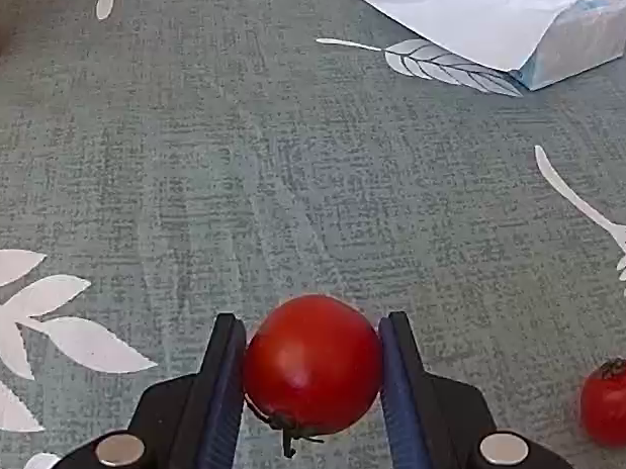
After a left-right flip of the image, is the large red tomato at (315, 365) to the right or left of the tissue pack? -> right
To carry the large red tomato at (315, 365) over to the tissue pack, should the arm head toward the right side of the frame? -> yes
If the camera's near clipping plane were pushed steadily outward, which of the tissue pack or the smaller red tomato at (619, 402) would get clipped first? -> the smaller red tomato
Scanning upward from the bottom edge of the image, which of the tissue pack or the smaller red tomato at (619, 402) do you hit first? -> the smaller red tomato
